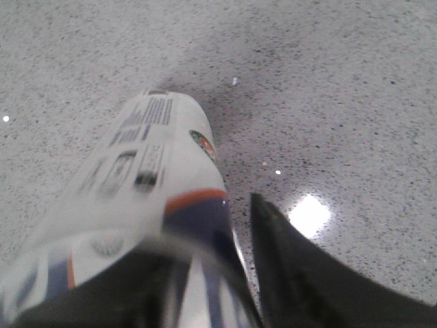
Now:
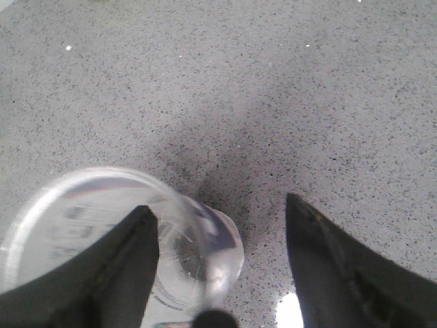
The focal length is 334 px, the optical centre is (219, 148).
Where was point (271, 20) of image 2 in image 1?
out of view
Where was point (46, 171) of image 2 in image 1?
out of view
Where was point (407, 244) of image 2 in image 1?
[332, 128]
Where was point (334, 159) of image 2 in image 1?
[259, 50]
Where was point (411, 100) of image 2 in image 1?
out of view
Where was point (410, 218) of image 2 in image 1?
[335, 102]
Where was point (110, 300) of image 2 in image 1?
on the gripper
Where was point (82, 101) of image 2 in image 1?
out of view
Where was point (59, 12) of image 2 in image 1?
out of view
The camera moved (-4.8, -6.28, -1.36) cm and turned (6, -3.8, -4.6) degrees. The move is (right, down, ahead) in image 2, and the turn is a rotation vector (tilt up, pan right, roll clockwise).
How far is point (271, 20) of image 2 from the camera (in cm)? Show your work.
In image 1: out of view, so can't triangulate
Depth ≈ 36.8 cm
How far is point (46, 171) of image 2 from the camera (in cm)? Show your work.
In image 1: out of view, so can't triangulate
Depth ≈ 36.1 cm
